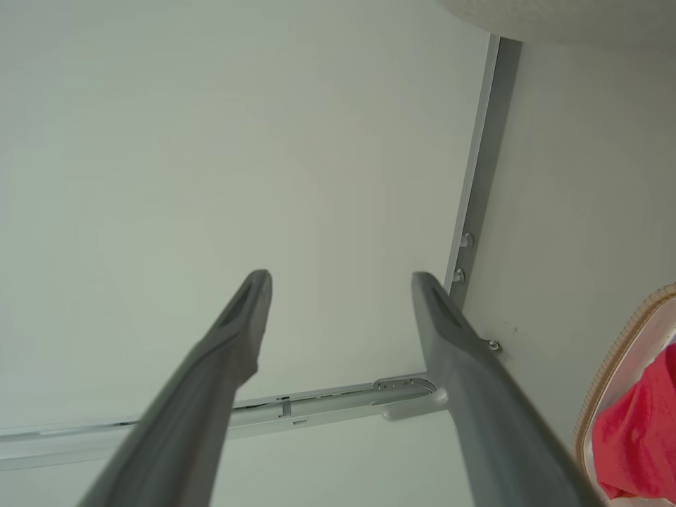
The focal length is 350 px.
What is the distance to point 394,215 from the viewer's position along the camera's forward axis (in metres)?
0.721

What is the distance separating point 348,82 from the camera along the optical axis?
58.4cm

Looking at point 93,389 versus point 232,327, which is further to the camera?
point 93,389

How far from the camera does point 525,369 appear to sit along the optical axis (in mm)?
687

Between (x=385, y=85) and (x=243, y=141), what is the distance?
0.865 feet

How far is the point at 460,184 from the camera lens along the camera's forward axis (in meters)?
0.713

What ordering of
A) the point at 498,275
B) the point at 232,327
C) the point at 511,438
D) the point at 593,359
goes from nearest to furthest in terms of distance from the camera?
the point at 511,438, the point at 232,327, the point at 593,359, the point at 498,275

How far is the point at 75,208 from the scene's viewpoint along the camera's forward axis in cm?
58.5

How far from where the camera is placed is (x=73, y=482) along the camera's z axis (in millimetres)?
651

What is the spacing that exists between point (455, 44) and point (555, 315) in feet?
1.627

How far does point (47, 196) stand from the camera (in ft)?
1.852

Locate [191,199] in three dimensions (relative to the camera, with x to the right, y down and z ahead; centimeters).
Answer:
(-26.9, -9.8, 62.6)

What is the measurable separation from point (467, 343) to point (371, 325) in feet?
2.586

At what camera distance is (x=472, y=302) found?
86.5 centimetres

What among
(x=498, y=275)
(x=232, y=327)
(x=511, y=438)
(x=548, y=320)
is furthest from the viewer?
(x=498, y=275)

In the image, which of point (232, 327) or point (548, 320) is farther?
point (548, 320)

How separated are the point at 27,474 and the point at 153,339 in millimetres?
360

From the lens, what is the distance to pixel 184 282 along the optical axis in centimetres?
69.8

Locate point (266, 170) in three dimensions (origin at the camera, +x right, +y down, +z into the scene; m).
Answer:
(-0.130, -0.152, 0.630)

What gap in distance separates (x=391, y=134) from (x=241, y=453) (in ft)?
2.372

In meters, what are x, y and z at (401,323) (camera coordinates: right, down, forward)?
(0.159, 0.176, 0.866)

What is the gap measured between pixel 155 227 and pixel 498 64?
70.6 cm
